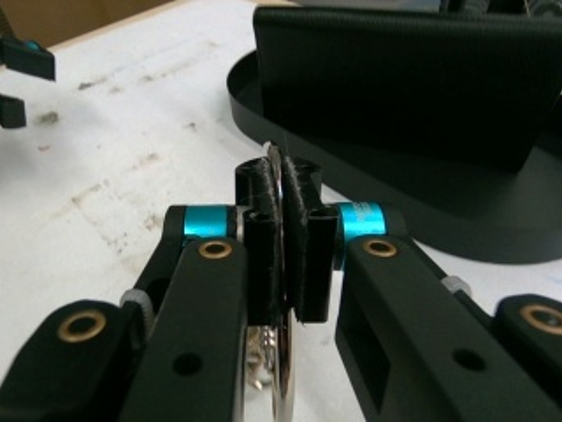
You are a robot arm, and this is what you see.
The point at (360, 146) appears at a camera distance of 30 cm.
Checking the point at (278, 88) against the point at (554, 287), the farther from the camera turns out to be the point at (278, 88).
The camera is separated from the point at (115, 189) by 28 cm.
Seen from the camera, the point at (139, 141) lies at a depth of 32 cm.
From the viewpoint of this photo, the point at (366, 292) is 7 cm away.
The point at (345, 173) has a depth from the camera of 25 cm.
